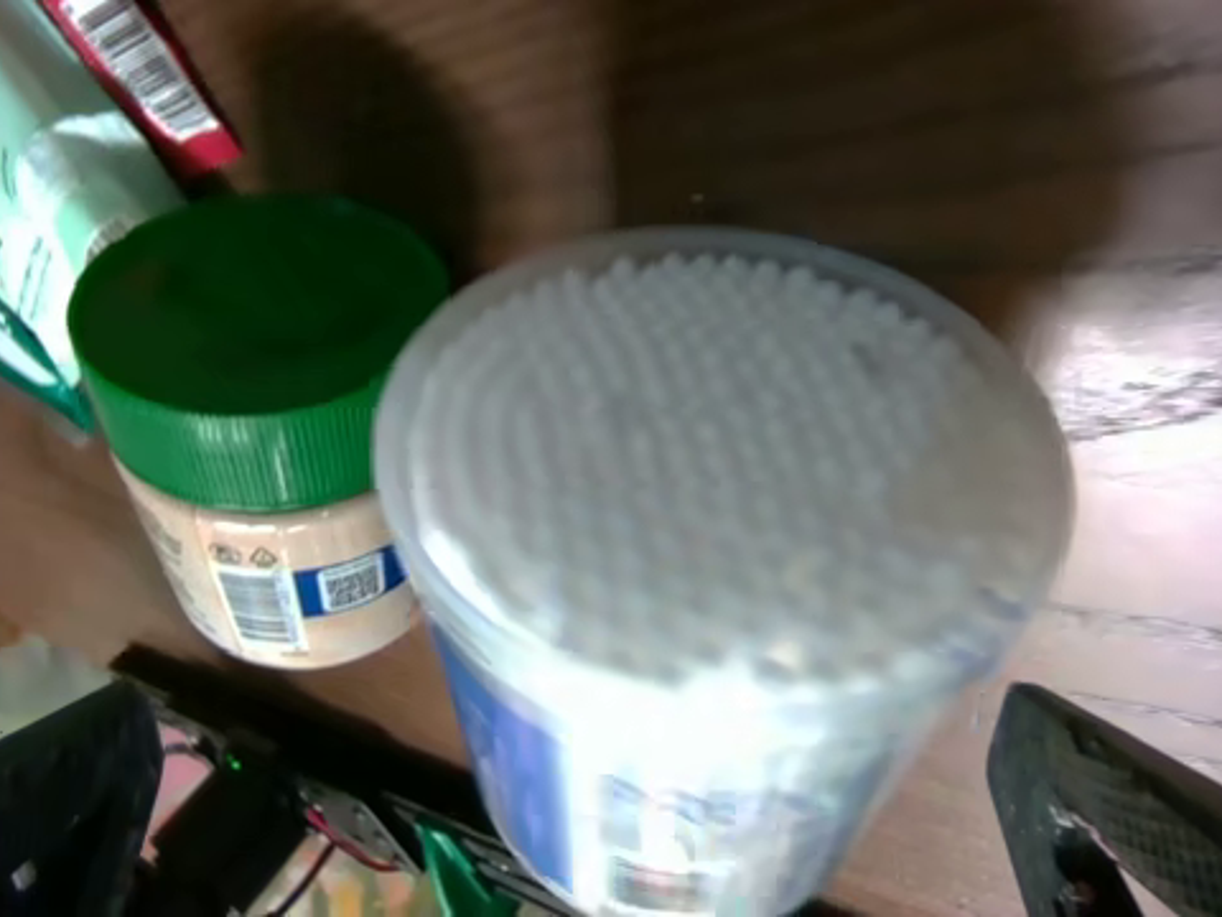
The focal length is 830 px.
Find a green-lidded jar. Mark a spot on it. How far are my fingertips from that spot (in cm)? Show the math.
Where the fingertips would meet: pixel (563, 758), depth ≈ 9.5 cm
Green-lidded jar: pixel (253, 304), depth ≈ 14.3 cm
Ahead = object depth − fingertip depth = 14.3 − 9.5 = 4.8 cm
Right of the fingertips ≈ -5.4 cm
Down from the fingertips ≈ -6.1 cm
Straight-line distance = √(ahead² + right² + down²) = √(4.8² + (-5.4)² + (-6.1)²) = 9.5 cm
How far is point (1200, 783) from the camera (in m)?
0.071
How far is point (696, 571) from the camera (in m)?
0.082
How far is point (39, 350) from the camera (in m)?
0.272
